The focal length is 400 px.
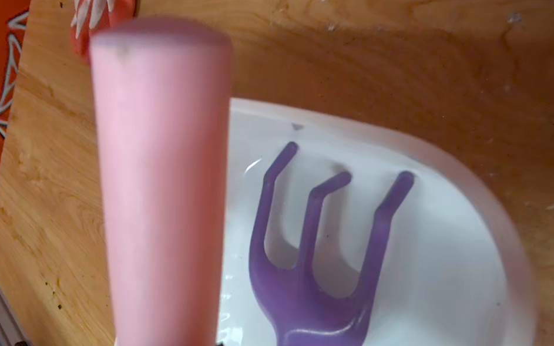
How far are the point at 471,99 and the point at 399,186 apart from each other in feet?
0.149

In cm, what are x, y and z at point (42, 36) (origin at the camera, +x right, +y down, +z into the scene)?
(-28.5, -15.6, 42.3)

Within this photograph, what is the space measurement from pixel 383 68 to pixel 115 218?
7.20 inches

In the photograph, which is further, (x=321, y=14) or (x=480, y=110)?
(x=321, y=14)

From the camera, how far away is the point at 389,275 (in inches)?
8.23

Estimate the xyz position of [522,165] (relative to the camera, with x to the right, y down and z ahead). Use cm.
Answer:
(9.4, -0.4, 18.7)

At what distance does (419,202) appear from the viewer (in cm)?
20.3

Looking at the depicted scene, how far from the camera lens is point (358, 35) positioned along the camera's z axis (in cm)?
22.3

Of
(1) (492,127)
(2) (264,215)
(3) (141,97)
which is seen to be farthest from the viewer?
(2) (264,215)

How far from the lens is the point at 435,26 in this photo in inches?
8.06

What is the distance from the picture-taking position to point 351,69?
0.736 ft

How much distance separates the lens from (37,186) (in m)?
0.413

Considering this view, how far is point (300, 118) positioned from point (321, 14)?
0.095 m

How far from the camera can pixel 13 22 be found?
47.6 cm

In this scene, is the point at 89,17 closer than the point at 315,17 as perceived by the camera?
No

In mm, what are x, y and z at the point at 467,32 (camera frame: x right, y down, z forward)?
(80, -59, 198)

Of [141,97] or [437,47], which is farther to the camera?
[437,47]

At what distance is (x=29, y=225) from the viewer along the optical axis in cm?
41.7

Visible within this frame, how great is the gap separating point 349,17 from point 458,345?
154 mm

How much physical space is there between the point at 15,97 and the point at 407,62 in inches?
18.82

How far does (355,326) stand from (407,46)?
0.416 ft

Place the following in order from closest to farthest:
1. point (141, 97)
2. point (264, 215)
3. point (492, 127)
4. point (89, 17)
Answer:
point (141, 97) → point (492, 127) → point (264, 215) → point (89, 17)

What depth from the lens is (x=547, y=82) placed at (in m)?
0.184
